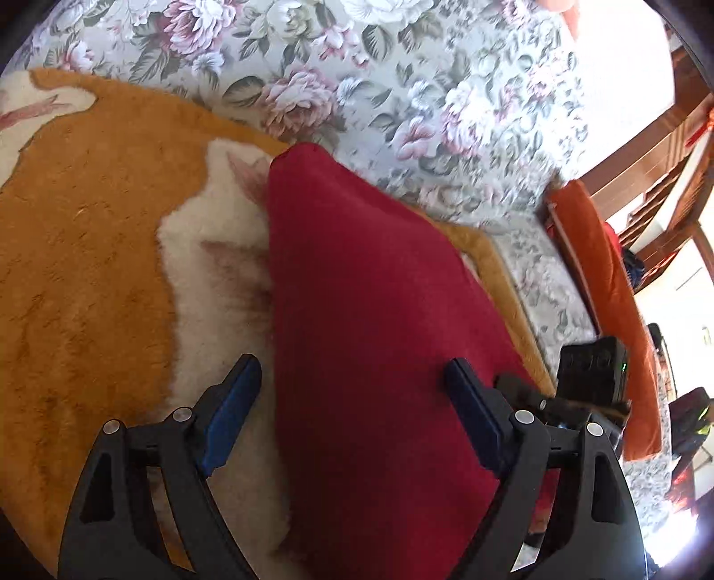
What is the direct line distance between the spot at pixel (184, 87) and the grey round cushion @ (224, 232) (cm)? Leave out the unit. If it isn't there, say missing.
missing
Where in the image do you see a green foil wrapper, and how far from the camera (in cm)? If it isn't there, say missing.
missing
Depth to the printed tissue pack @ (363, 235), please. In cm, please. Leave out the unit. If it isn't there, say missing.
missing
floral bedsheet visible?
yep
